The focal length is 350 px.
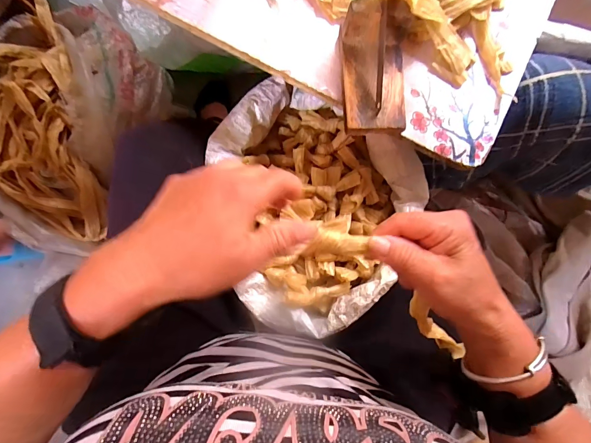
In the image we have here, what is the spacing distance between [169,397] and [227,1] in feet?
1.203

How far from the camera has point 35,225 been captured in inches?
29.24

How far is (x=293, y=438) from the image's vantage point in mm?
181

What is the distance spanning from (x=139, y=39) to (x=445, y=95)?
0.732 m

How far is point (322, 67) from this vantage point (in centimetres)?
37.0

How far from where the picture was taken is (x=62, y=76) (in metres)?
0.654

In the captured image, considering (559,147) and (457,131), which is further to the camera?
(559,147)

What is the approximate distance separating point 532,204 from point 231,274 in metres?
0.795

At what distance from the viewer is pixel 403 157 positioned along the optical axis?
43.2 cm

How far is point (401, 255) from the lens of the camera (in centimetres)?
24.4

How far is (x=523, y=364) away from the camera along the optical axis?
23.5 cm

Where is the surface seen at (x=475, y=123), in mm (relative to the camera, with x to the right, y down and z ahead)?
(196, -106, 369)

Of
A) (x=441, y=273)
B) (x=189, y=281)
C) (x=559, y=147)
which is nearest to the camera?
(x=189, y=281)

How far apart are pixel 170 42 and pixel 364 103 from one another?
0.593m

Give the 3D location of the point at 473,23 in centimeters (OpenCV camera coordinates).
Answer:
(19.6, -21.7, 38.1)

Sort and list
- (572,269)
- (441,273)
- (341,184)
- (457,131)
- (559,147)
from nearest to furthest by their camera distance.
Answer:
(441,273) → (457,131) → (341,184) → (559,147) → (572,269)

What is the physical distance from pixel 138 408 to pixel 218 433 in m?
0.051

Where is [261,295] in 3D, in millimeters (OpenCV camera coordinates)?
(-39, 88, 408)

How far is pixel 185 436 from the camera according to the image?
17.5cm

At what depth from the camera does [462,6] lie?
356 mm

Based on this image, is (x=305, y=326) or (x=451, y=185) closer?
(x=305, y=326)

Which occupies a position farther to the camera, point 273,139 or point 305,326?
point 273,139

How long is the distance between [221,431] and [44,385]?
122mm
